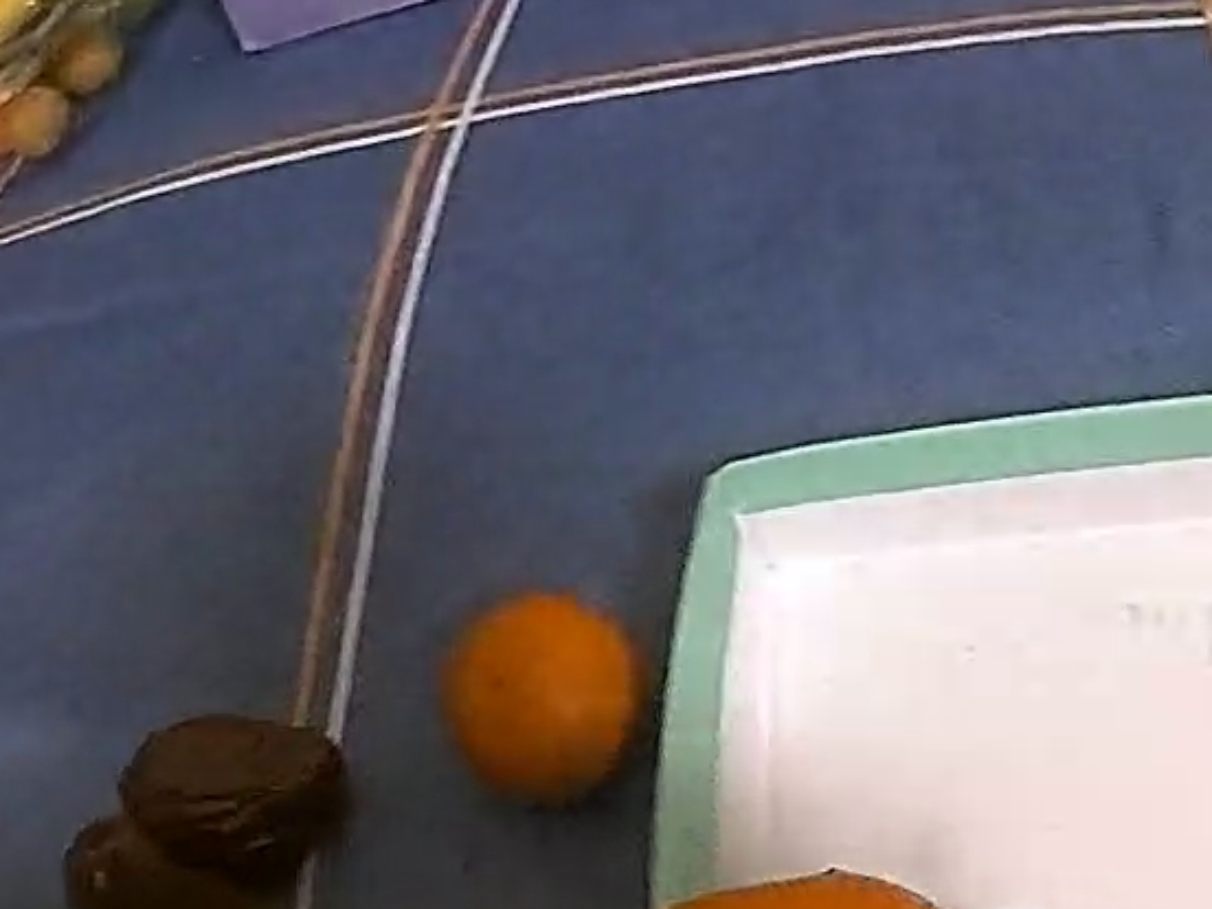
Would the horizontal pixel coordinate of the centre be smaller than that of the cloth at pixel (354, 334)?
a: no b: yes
a: no
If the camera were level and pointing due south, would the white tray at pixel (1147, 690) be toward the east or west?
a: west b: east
a: west
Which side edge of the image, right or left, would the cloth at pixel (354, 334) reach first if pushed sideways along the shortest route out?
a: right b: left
b: left
